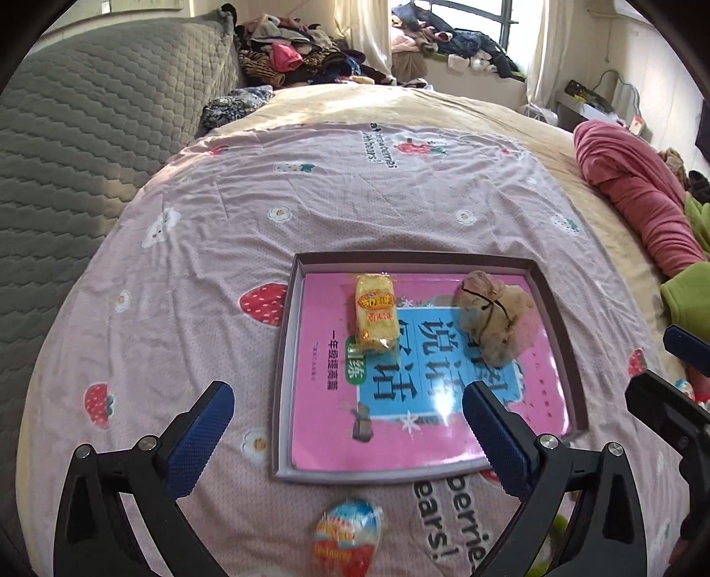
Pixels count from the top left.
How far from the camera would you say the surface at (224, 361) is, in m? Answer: 0.256
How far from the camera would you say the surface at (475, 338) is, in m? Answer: 0.255
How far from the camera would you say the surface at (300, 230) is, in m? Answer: 0.355
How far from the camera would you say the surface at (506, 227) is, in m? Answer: 0.363
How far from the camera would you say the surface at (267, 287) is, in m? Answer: 0.309
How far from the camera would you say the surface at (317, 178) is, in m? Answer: 0.424
